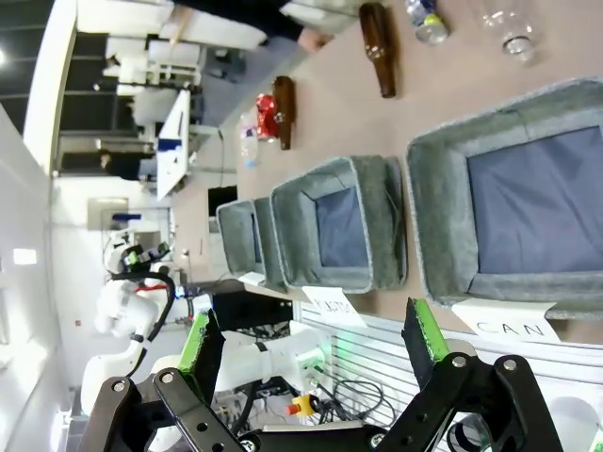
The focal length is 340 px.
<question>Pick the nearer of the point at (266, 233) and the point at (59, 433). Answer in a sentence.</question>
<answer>The closer one is the point at (266, 233).</answer>
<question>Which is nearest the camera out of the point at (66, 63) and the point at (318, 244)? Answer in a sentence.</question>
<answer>The point at (318, 244) sits closer.</answer>
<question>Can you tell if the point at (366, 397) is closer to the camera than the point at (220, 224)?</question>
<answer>yes</answer>
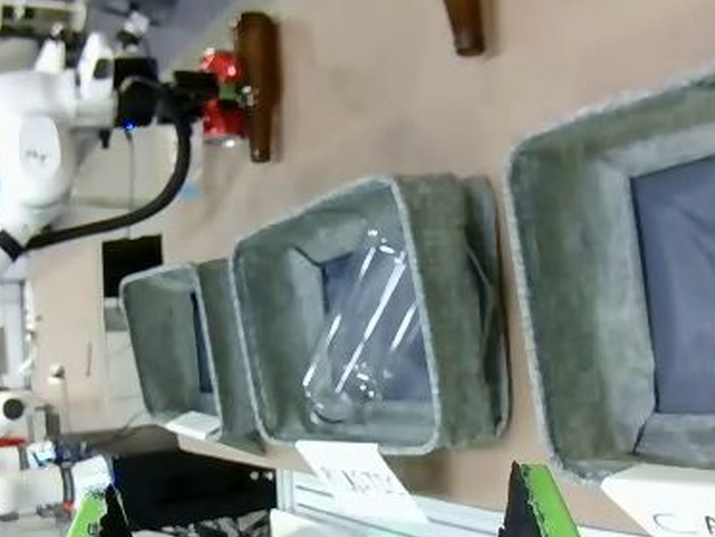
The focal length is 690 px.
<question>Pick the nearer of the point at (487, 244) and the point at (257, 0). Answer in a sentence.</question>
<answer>The closer one is the point at (487, 244).</answer>
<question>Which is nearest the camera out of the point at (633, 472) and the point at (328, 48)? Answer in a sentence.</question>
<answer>The point at (633, 472) sits closer.</answer>
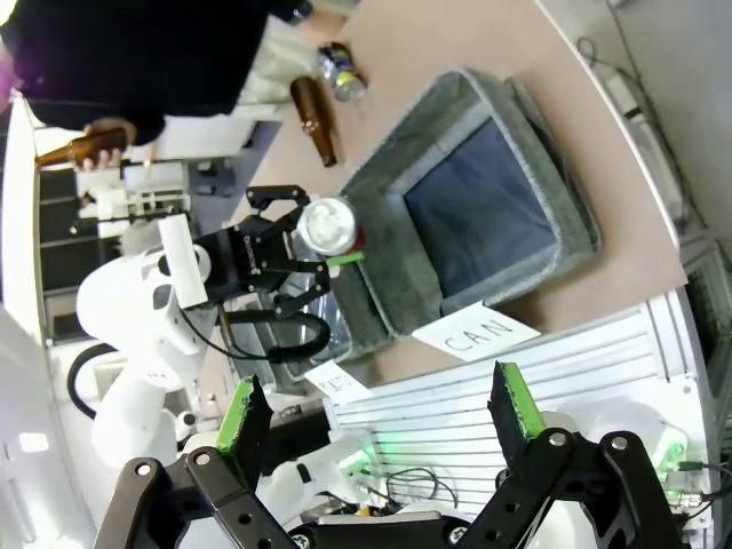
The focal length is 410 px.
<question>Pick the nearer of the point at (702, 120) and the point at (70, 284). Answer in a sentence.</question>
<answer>The closer one is the point at (702, 120).</answer>
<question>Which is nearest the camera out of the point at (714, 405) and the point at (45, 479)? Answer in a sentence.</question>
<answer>The point at (714, 405) sits closer.</answer>
